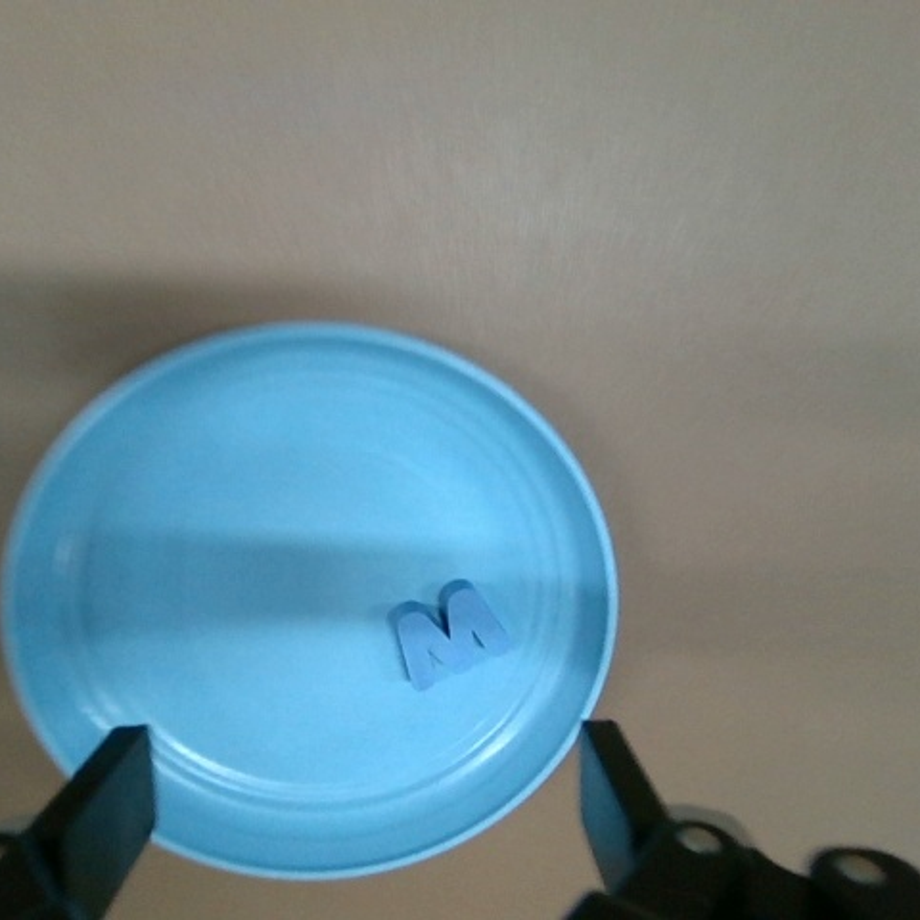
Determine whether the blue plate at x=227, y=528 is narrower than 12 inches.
Yes.
